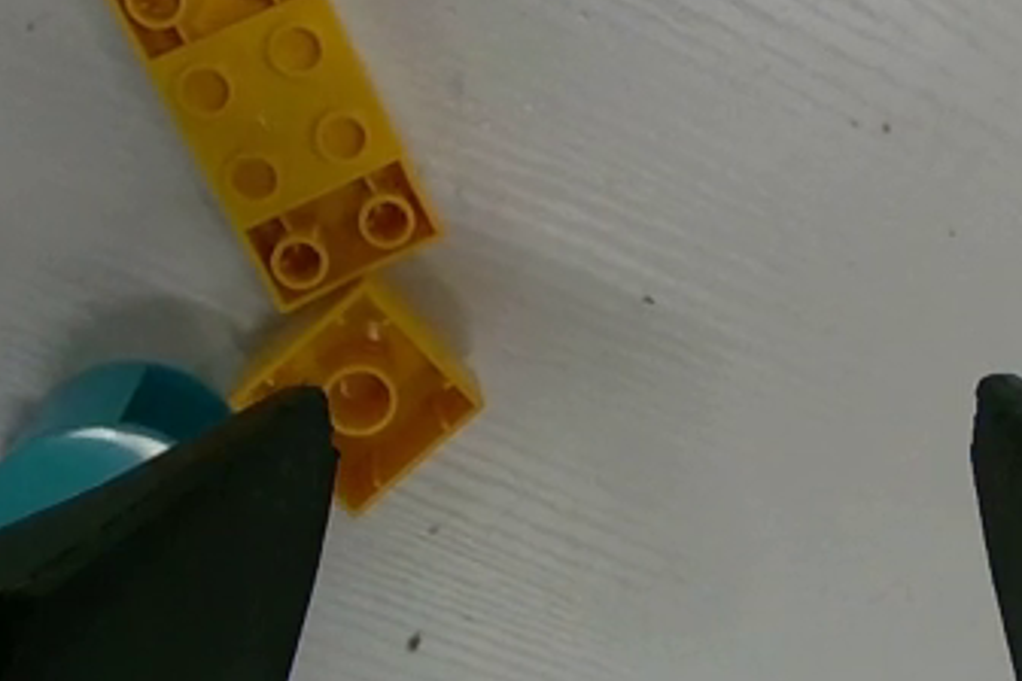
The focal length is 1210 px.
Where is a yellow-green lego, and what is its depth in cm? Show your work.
Location: (223, 7)
Edge pixels: (189, 145), (356, 58)
Apparent size = √((356 − 189)² + (145 − 58)²) = 188 px
Real size ≈ 3.1 cm
Distance = focal length × real size ÷ apparent size = 1210 × 3.1 ÷ 188 = 20.0 cm
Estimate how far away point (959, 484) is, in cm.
27.3
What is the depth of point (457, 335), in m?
0.235
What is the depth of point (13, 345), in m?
0.213
